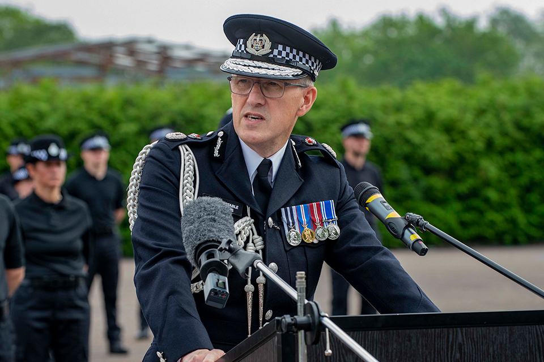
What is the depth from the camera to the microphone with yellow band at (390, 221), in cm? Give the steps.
Edges: (357, 184), (426, 253)
Physical size across the line of sight: about 31.0 cm
Apparent size = sqrt((426 - 357)^2 + (253 - 184)^2) = 98 px
Focal length: about 1360 px
Distance from the camera = focal length * physical size / apparent size = 1360 * 31.0 / 98 = 430.2 cm
